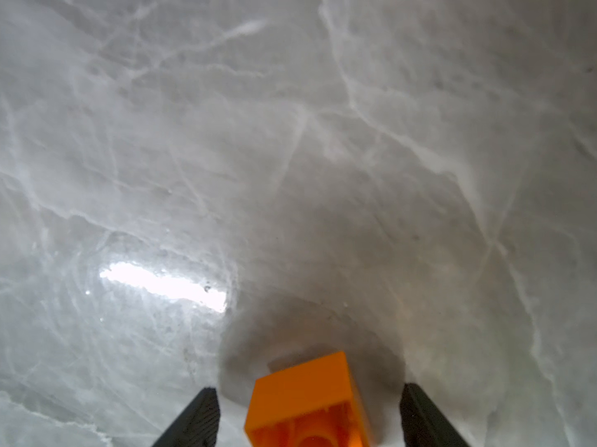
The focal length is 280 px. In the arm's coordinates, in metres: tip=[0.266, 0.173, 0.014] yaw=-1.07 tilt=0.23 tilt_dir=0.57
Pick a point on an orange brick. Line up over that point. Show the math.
Orange brick: at (307, 410)
Going straight down, the gripper lands at: (304, 404)
Gap right in the picture ≈ 0.001 m
Gap up in the picture ≈ 0.011 m (measured parallel to the ground, though from here the point appears below the landing spot)
Picture right, in the arm's axes = (cos(yaw), sin(yaw)) = (cos(-1.07), sin(-1.07)) = (0.480, -0.877)
Picture up, in the arm's axes = (-sin(yaw), cos(yaw)) = (0.877, 0.480)
Move = gap right × picture right + gap up × picture up = 0.001 × (0.480, -0.877) + 0.011 × (0.877, 0.480) = (0.010, 0.004) m
Target = tip + move = (0.266, 0.173) + (0.010, 0.004) = (0.276, 0.177) m
Distance to move = √(0.010² + 0.004²) = 0.011 m
Lined up already (within 0.02 m)? 0.011 < 0.02, so yes
